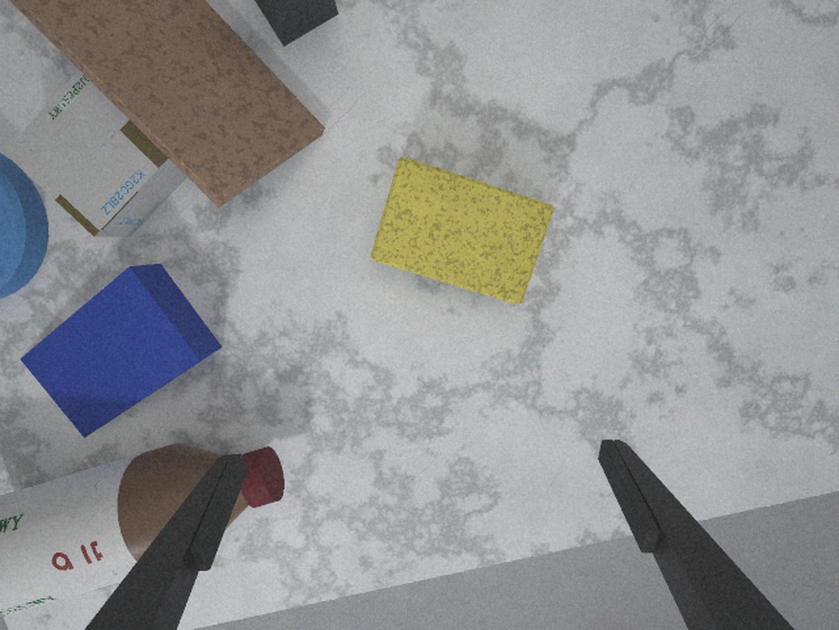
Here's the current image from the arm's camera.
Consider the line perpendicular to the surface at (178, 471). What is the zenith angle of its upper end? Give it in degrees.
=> 62
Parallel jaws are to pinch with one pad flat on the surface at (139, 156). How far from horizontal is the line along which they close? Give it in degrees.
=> 90
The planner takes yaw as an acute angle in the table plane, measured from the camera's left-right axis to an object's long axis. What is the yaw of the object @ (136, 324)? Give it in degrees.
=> 33
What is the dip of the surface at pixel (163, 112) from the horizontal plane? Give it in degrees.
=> 35
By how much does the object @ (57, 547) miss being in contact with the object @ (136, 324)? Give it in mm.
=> 22
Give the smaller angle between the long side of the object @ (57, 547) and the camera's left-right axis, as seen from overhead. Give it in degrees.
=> 17
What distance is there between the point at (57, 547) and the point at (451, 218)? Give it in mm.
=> 256
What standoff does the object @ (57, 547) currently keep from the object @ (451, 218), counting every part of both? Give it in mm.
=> 120
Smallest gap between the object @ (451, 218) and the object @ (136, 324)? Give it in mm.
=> 106
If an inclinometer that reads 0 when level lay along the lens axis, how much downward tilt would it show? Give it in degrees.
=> 81
